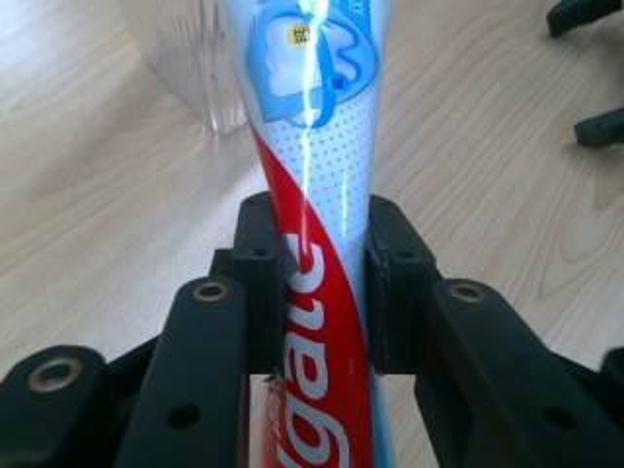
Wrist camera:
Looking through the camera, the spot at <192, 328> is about 65mm away.
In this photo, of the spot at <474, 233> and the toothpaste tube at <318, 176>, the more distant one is the spot at <474, 233>.
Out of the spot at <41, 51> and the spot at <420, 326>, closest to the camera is the spot at <420, 326>.
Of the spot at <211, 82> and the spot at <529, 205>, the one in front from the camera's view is the spot at <211, 82>.
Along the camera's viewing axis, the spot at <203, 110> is 230mm out.
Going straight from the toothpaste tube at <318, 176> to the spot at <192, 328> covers 37mm.
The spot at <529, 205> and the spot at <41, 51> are 306mm apart.
